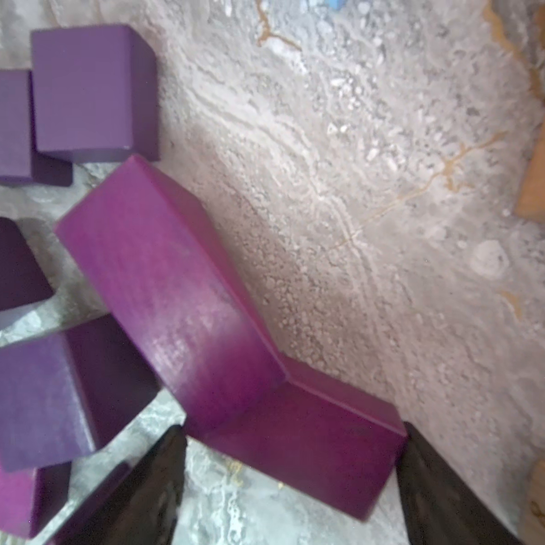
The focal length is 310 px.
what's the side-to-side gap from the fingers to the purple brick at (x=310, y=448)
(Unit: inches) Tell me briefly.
Estimate: 0.3 inches to the right.
